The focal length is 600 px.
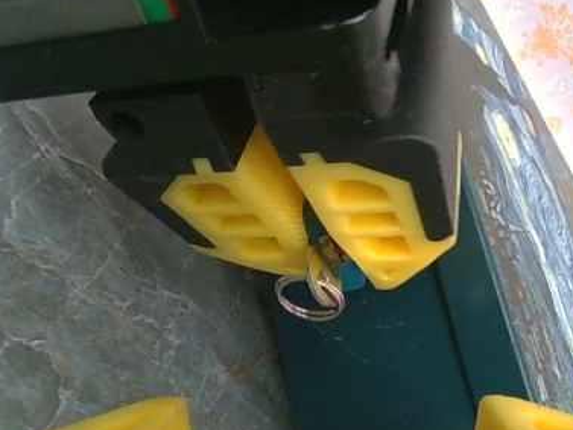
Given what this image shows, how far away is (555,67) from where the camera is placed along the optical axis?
1.690 feet

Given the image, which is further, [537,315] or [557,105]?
[557,105]

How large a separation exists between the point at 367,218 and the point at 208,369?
0.342 ft

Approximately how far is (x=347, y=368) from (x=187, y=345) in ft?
0.170

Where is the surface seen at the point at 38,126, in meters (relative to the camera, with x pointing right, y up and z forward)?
(-0.077, 0.027, 0.189)

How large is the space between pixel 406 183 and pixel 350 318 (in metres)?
0.093

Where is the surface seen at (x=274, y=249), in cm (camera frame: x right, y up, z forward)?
(-0.3, -0.8, 13.2)

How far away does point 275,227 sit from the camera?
0.397 feet

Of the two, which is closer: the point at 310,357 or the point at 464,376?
the point at 464,376

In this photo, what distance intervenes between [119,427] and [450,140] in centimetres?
6.4

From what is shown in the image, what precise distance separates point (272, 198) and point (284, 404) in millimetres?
120

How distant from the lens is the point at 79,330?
174 millimetres

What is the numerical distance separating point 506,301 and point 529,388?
2.2cm

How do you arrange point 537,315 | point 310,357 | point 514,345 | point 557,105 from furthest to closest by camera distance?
1. point 557,105
2. point 310,357
3. point 537,315
4. point 514,345

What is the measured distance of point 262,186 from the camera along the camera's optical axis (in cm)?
11.0

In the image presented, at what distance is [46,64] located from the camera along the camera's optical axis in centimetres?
8.9

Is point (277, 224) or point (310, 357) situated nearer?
point (277, 224)

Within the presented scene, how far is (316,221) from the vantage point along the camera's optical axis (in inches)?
5.08

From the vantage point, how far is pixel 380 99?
0.270ft

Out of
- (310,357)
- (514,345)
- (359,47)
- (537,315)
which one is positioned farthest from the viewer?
(310,357)

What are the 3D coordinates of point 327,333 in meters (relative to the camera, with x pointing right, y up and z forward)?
(0.013, -0.038, 0.189)

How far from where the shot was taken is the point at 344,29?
0.073m

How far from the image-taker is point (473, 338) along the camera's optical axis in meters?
0.149
